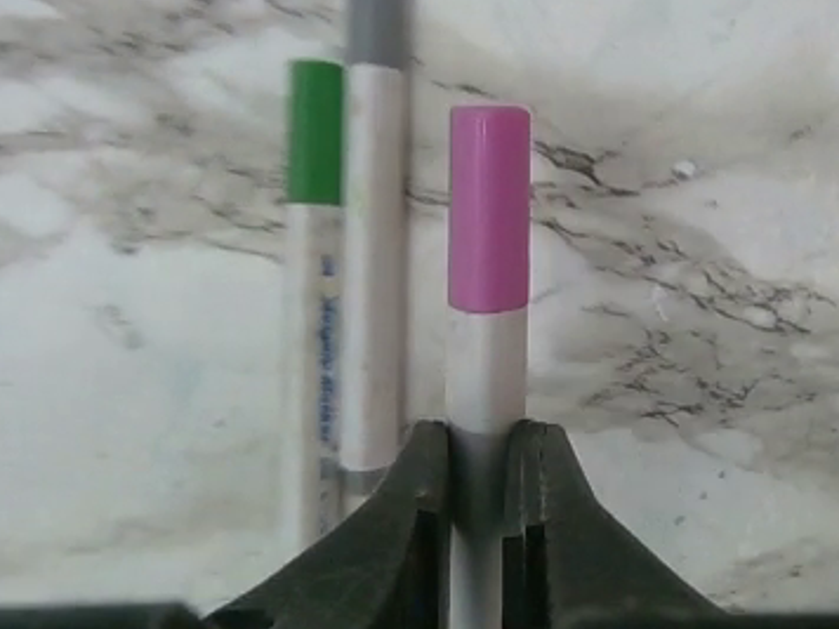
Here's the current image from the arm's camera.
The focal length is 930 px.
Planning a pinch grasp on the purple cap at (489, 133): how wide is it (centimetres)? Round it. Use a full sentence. In reality, the purple cap at (489, 133) is 1 cm wide.
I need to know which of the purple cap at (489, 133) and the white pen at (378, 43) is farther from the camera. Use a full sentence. Of the two, the purple cap at (489, 133) and the white pen at (378, 43), the farther is the white pen.
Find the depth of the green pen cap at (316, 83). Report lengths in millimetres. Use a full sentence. The camera sees the green pen cap at (316, 83) at a depth of 195 mm.
